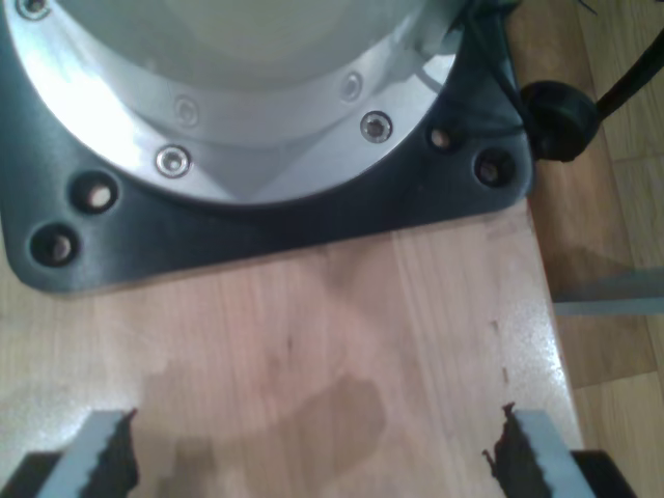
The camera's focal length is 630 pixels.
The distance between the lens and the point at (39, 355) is 0.171m.
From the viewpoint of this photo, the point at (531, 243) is 0.190m away.
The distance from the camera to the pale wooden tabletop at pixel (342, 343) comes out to 0.182m.
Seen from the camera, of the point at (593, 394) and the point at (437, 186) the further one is the point at (593, 394).
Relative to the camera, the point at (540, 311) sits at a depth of 0.189m.
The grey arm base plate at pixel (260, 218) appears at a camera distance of 0.162m.
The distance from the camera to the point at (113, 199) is 0.169m.
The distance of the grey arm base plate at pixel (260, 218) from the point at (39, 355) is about 0.071m.
